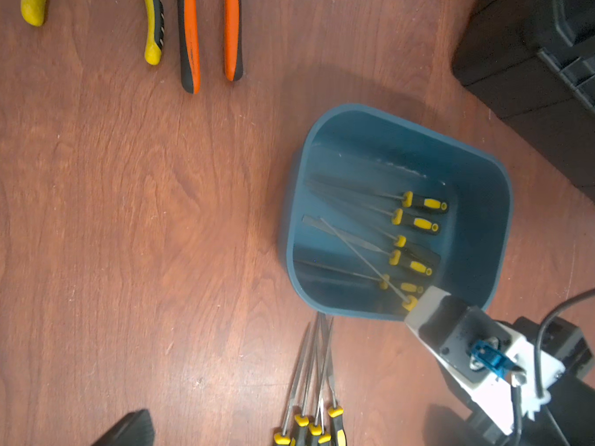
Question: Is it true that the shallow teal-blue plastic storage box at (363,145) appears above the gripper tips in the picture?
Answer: yes

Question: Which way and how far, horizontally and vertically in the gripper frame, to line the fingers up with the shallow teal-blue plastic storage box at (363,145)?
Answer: 7.5 cm right; 3.8 cm up

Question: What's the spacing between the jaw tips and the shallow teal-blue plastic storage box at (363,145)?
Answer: 27.0 cm

